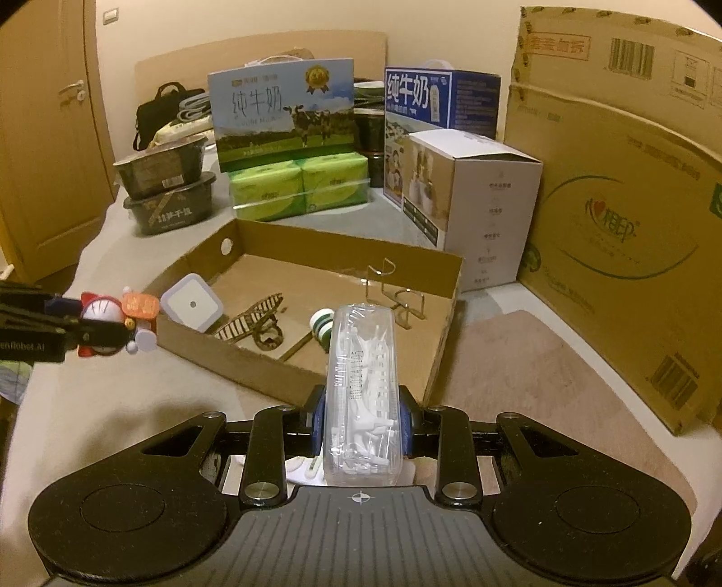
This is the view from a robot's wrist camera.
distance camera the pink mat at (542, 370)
33.0 centimetres.

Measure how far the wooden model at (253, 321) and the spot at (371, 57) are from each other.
180.8 centimetres.

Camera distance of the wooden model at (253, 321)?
34.7 centimetres.

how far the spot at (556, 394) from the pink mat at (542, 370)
3.4 centimetres.

